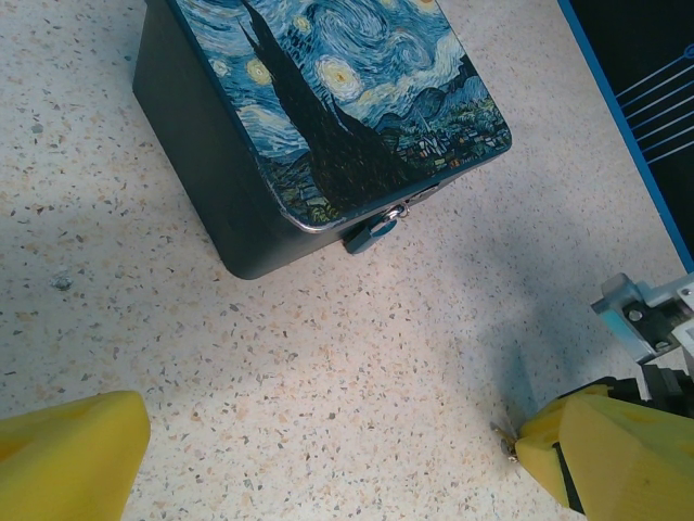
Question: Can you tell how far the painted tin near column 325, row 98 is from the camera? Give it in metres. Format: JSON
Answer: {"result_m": 0.181}

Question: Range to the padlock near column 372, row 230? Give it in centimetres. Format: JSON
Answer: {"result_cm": 23.3}

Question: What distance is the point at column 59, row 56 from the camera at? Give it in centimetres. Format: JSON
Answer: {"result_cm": 20.2}

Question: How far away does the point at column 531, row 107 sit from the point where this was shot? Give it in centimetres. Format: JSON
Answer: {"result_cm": 44.9}

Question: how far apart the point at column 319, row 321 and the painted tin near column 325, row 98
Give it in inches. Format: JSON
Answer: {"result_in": 4.5}

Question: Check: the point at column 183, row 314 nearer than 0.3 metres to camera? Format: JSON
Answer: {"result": true}

